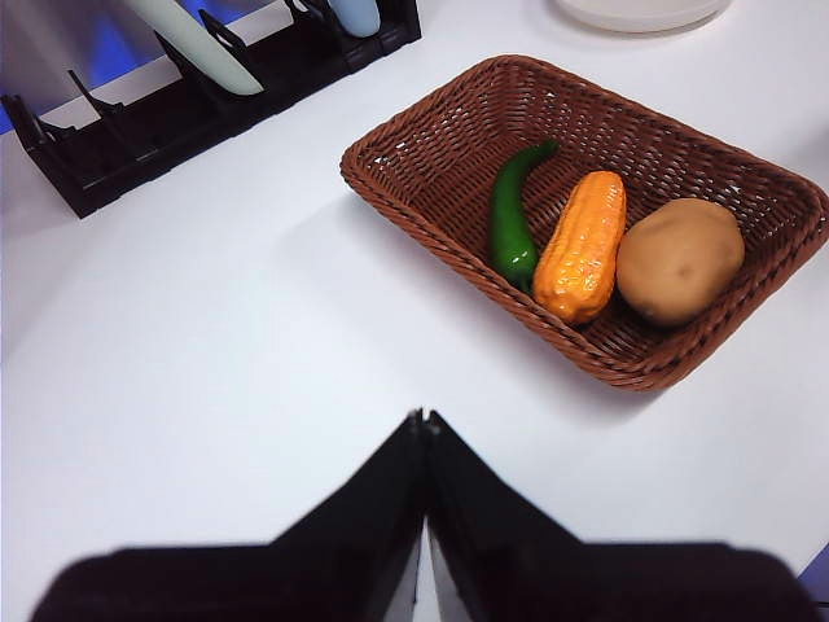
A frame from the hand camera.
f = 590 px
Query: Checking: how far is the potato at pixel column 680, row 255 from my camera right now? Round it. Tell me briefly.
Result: The camera sees the potato at pixel column 680, row 255 at a depth of 34 centimeters.
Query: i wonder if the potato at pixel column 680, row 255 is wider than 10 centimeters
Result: no
